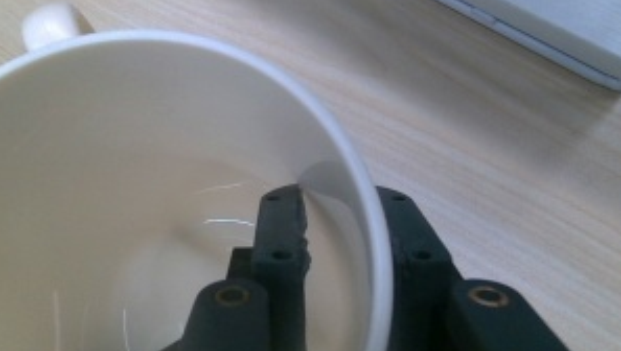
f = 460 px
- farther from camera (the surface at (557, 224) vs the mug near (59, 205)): the surface at (557, 224)
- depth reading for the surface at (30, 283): 0.125 meters
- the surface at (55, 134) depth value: 0.113 meters
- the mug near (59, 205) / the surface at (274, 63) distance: 0.099 meters
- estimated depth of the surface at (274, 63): 0.188 meters
